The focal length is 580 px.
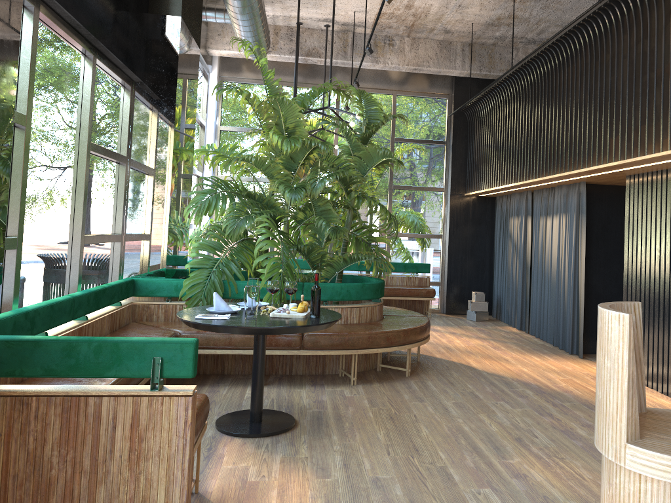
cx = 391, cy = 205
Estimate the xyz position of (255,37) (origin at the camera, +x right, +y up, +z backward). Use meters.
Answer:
(-1.56, 1.93, -6.69)

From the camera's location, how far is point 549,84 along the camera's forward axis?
267 inches

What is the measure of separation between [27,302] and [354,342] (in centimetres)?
246

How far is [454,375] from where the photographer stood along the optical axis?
5569 millimetres

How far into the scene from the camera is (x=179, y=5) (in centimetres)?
543

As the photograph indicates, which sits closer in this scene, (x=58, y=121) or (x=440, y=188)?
(x=58, y=121)

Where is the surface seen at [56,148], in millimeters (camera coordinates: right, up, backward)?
(-2238, 379, -3886)

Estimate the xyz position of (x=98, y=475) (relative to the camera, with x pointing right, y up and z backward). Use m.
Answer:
(-1.20, -1.11, -2.40)

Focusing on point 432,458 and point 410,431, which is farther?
point 410,431

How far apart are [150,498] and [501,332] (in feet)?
20.9

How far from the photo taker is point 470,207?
9938 mm

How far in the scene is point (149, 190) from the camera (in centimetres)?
532

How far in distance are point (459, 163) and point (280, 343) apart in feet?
19.1

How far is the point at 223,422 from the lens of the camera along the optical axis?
3896 millimetres

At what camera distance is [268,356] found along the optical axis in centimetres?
532

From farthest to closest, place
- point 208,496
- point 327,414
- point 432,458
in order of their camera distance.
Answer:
1. point 327,414
2. point 432,458
3. point 208,496

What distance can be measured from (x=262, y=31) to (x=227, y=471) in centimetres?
495

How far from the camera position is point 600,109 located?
5.57 metres

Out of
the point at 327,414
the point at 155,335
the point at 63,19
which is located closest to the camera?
the point at 63,19

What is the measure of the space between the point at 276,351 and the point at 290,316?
1.15 meters

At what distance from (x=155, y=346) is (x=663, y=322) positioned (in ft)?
14.6

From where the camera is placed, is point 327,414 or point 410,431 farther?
point 327,414

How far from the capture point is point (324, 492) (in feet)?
9.78
